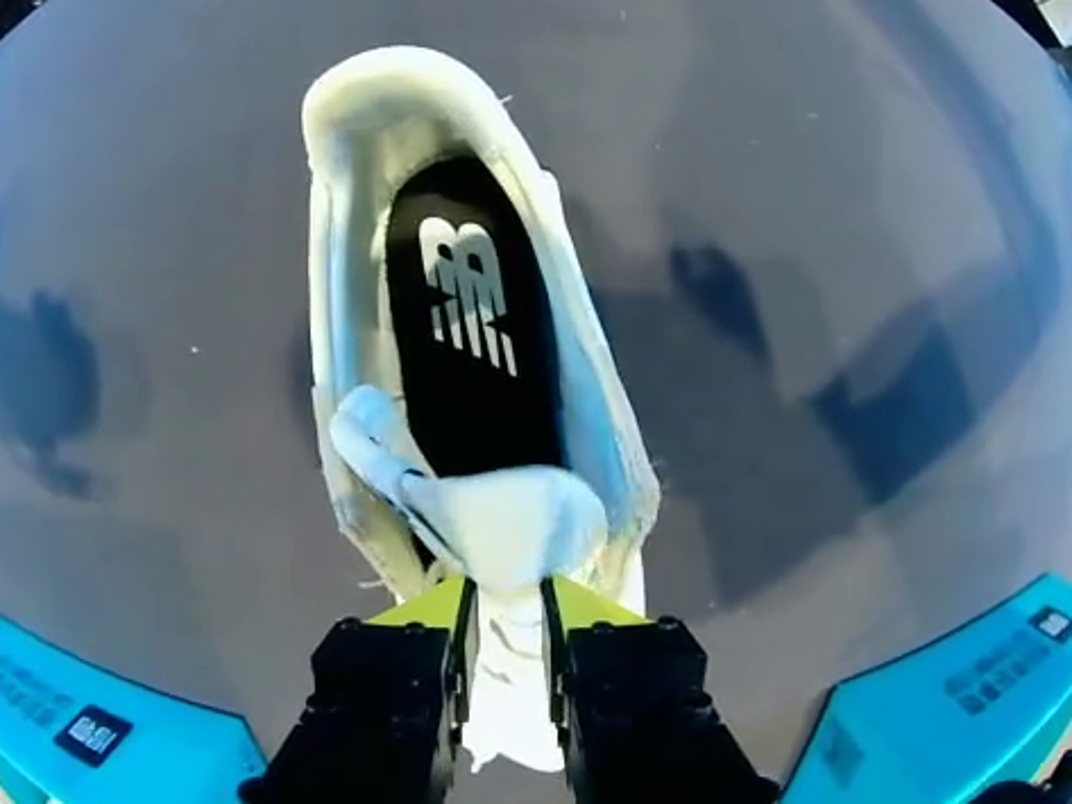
### Would the black insole need a longer hook than the shoe tongue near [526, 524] to pull it in to the camera?
yes

### Someone ordered these by distance from the lens, farthest first: the shoe tongue, then the black insole. Is that correct or wrong?
wrong

### If your eyes travel down the frame, which of the black insole or the shoe tongue is the final one they meet?
the shoe tongue

